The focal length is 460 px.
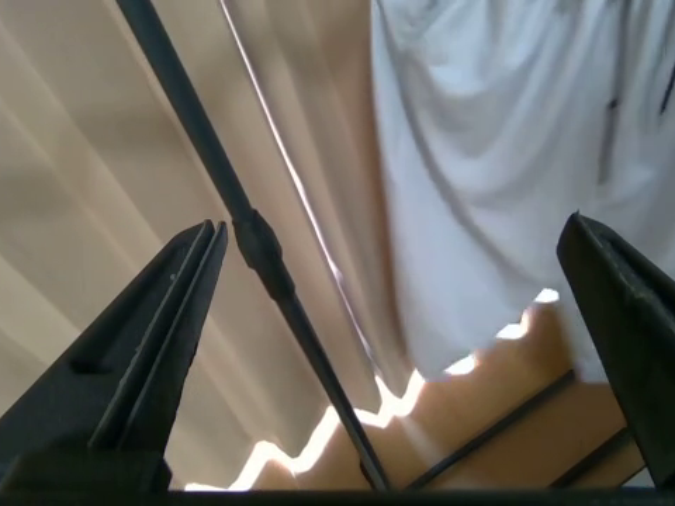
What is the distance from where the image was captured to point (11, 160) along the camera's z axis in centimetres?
48.3

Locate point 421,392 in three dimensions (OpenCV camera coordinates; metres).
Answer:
(0.198, 0.329, 1.072)

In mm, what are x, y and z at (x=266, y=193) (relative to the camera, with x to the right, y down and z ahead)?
(-94, -80, 613)

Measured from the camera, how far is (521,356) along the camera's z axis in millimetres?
1066

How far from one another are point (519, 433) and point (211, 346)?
0.665 m

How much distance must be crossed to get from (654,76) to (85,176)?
1.840 ft

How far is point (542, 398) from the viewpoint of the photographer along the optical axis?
983mm

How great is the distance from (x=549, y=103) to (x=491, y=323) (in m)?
0.370

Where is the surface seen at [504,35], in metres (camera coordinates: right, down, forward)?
(0.138, -0.180, 0.370)

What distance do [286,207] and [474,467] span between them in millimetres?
688

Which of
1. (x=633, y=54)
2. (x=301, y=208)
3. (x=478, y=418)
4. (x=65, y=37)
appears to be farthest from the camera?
(x=478, y=418)

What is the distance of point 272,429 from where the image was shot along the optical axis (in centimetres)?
95.8

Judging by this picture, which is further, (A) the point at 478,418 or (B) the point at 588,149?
(A) the point at 478,418

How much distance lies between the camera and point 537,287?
572 millimetres

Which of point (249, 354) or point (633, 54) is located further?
point (249, 354)

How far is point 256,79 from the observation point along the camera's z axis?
1.684 ft

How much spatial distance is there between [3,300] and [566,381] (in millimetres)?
1039

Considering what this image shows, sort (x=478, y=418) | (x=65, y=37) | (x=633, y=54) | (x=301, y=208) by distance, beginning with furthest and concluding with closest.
1. (x=478, y=418)
2. (x=301, y=208)
3. (x=65, y=37)
4. (x=633, y=54)

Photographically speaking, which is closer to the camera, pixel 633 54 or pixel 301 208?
pixel 633 54

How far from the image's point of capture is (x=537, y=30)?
357 millimetres

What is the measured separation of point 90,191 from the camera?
531 mm

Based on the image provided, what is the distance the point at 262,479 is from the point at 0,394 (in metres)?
0.578

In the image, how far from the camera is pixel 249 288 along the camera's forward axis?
0.750 m
